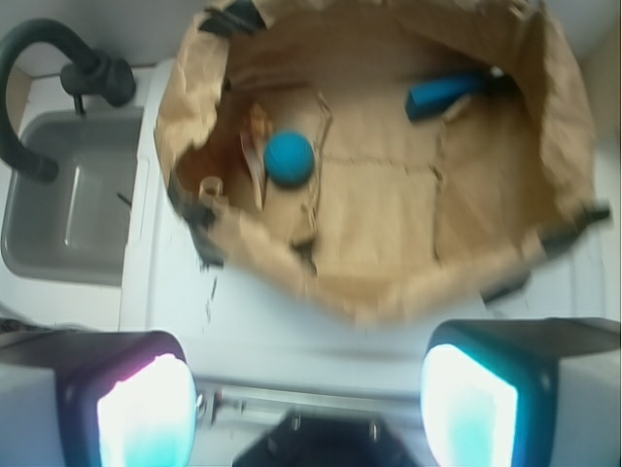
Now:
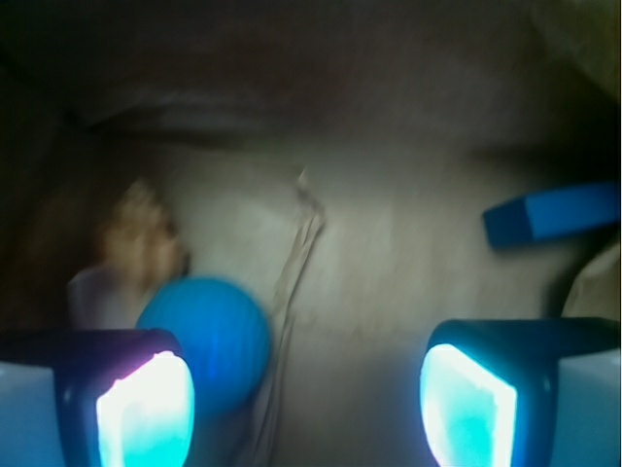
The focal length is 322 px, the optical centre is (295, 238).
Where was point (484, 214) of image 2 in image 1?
[404, 105]
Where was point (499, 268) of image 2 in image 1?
[415, 129]
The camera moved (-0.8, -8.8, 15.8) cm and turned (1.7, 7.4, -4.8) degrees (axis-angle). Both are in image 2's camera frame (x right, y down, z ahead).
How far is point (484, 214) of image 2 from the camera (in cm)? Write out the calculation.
In image 1: (404, 105)
Lens distortion: small
Without the rotation = (404, 105) rotated by (-1.7, -7.4, 4.8) degrees = (368, 128)
Disparity in x = 368 - 484 = -116 px
Pixels from centre = 368 - 295 = 73 px
Depth = (focal length * move right - pixels from centre * move ahead) / disparity = (322 * (-0.8) - 73 * 15.8) / (-116) = (-257.6 - 1153.4) / (-116) = -1411 / (-116) = 12.2 cm
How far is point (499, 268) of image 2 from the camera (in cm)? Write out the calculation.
In image 1: (415, 129)
Lens distortion: small
Without the rotation = (415, 129) rotated by (-1.7, -7.4, 4.8) degrees = (377, 152)
Disparity in x = 377 - 499 = -122 px
Pixels from centre = 377 - 295 = 82 px
Depth = (focal length * move right - pixels from centre * move ahead) / disparity = (322 * (-0.8) - 82 * 15.8) / (-122) = (-257.6 - 1295.6) / (-122) = -1553.2 / (-122) = 12.7 cm
